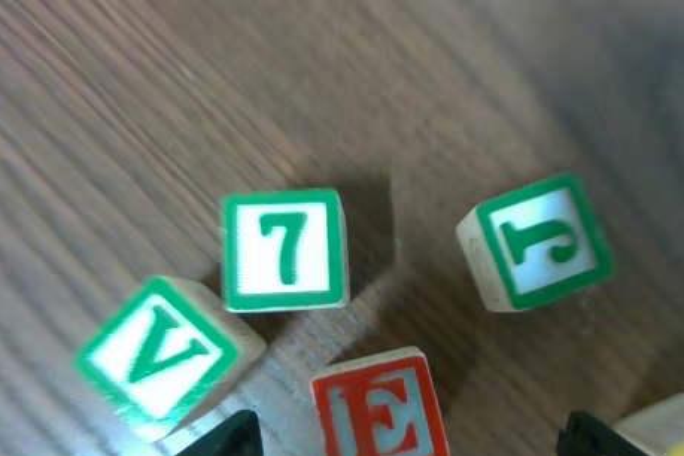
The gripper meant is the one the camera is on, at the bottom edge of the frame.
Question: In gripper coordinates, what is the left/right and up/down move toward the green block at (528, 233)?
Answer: Shift 1.3in right and 1.0in up.

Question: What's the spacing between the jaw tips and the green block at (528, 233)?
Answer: That's about 2.5in.

